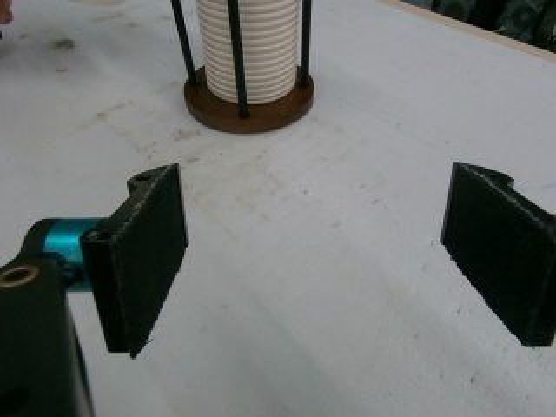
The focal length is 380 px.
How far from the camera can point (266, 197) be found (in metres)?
0.24

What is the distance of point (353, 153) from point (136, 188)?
7.77 inches

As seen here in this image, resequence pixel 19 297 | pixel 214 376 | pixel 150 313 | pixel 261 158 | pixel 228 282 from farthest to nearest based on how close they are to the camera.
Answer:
pixel 261 158
pixel 228 282
pixel 214 376
pixel 150 313
pixel 19 297

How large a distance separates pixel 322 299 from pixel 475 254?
104 mm

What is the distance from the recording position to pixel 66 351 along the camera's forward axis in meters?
0.05

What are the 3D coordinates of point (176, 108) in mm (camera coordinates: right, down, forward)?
(-82, -81, 307)

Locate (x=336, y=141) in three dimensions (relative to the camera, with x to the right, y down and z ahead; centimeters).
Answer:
(4.3, -4.9, 27.7)

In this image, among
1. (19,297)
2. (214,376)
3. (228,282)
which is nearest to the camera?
(19,297)

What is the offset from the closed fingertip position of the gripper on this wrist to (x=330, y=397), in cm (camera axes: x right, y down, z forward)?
(1.2, 7.4, 4.8)

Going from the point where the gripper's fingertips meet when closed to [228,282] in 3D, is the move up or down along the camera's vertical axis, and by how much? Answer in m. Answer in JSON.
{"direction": "down", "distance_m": 0.032}

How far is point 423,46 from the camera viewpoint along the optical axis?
1.255 ft

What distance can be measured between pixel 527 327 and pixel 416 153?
205 mm

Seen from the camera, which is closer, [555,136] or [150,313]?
[150,313]

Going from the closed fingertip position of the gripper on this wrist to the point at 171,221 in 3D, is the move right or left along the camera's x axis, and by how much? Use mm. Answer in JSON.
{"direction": "left", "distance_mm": 39}

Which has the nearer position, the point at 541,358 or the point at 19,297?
the point at 19,297

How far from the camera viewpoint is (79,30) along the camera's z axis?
1.340ft

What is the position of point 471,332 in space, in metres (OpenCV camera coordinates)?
(0.093, 0.060, 0.179)

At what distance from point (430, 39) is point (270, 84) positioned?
217 millimetres

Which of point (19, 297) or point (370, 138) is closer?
point (19, 297)

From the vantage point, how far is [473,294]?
0.19m

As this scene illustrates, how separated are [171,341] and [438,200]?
176 mm

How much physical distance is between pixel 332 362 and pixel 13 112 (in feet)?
1.02

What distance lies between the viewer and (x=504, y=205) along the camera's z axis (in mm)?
86

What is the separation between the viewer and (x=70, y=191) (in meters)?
0.24

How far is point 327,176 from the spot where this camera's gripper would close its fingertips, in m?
0.14

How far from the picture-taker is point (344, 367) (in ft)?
0.55

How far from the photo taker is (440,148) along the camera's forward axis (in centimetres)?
27.2
